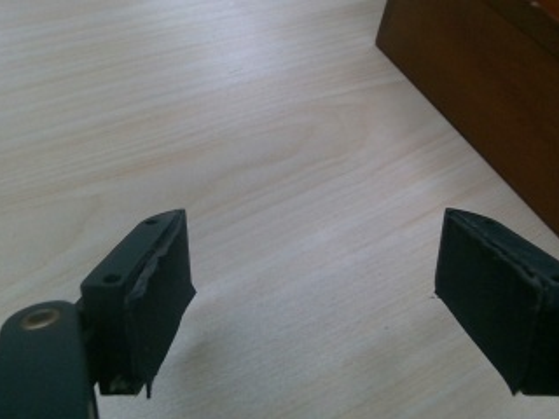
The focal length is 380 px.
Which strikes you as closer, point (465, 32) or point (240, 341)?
point (240, 341)

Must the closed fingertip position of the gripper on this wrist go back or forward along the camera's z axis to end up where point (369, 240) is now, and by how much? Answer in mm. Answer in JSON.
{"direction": "forward", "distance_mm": 34}

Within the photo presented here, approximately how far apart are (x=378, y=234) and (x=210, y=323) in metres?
0.072

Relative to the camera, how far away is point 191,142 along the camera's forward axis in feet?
0.552

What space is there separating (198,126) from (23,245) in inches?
3.32

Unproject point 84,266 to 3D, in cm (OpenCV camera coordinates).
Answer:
(-7.0, 2.0, 13.4)

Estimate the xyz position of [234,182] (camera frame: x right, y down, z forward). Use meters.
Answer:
(-0.019, -0.011, 0.158)

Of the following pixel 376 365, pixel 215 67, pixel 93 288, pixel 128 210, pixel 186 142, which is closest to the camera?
pixel 93 288

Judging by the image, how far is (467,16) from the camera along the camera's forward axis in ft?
0.523

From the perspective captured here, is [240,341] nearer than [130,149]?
Yes

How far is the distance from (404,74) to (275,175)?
9.8cm

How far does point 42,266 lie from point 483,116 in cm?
18.8

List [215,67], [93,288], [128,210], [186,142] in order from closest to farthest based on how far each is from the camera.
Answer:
[93,288] < [128,210] < [186,142] < [215,67]

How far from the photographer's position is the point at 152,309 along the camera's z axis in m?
0.071

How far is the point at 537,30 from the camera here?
0.137 metres

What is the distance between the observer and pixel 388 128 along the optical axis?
0.180m

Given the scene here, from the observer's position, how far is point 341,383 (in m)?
0.119

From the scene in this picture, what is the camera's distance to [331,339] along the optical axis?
0.126m

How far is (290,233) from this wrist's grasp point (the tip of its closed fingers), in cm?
3.4

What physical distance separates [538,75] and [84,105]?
191 millimetres

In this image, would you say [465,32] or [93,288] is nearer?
[93,288]

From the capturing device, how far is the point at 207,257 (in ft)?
0.457

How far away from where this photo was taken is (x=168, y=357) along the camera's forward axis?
12.0 centimetres

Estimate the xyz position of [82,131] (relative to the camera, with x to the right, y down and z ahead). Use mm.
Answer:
(-88, -35, 168)

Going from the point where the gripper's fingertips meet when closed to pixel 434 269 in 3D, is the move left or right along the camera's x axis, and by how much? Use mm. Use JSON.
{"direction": "right", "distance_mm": 49}

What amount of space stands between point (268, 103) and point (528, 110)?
0.110m

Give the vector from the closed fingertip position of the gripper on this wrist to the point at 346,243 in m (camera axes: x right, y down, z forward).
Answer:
(0.017, 0.006, 0.033)
